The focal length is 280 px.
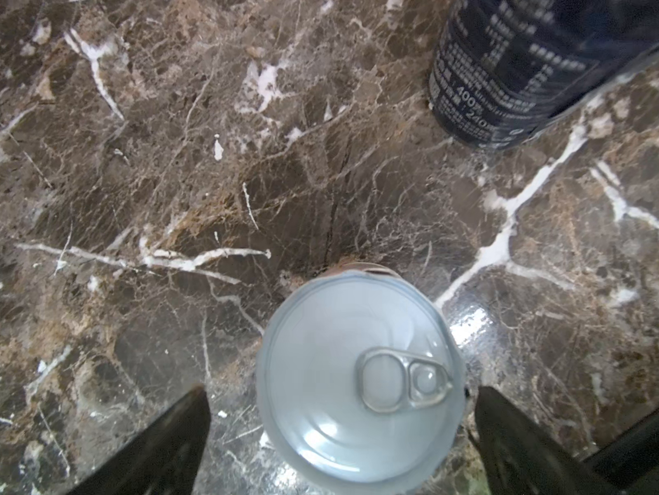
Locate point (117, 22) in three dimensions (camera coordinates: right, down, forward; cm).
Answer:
(-13.7, -13.6, 18.5)

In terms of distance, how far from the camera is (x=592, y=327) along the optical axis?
0.460ft

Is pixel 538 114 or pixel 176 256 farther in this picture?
pixel 176 256

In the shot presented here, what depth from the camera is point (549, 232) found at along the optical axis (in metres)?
0.144

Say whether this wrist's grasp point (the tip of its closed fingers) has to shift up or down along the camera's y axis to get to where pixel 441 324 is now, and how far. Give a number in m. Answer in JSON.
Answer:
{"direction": "up", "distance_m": 0.025}

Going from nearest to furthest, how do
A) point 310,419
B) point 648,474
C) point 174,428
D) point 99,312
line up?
point 174,428, point 310,419, point 648,474, point 99,312

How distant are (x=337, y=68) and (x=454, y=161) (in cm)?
8.5

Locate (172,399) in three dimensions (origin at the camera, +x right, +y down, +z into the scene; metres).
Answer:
(-0.095, 0.086, 0.174)

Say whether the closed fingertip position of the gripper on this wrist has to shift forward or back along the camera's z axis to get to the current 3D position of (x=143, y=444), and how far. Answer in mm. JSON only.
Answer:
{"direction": "back", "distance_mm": 24}

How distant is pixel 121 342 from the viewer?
0.180m

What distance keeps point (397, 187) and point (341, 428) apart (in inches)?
4.48

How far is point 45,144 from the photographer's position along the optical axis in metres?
0.191

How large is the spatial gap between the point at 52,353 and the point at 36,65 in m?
0.178

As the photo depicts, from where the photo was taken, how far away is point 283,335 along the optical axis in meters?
0.102

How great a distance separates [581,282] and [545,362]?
0.145ft

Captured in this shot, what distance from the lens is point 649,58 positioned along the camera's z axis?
0.240 ft

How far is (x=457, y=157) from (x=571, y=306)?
0.096 metres

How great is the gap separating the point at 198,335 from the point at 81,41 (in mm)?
196

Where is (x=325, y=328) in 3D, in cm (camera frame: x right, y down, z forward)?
(-0.1, 2.7, 9.9)

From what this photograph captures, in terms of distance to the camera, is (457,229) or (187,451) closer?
(187,451)

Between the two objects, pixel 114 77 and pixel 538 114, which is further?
pixel 114 77

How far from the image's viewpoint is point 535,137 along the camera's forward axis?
14.2cm

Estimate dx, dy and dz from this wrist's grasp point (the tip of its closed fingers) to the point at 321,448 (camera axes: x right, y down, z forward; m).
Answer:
(-0.006, 0.018, 0.006)

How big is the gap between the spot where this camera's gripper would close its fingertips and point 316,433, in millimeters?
16

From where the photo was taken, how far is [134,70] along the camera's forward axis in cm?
18.2

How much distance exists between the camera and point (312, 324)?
3.94 inches

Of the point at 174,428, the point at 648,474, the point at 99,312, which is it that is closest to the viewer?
the point at 174,428
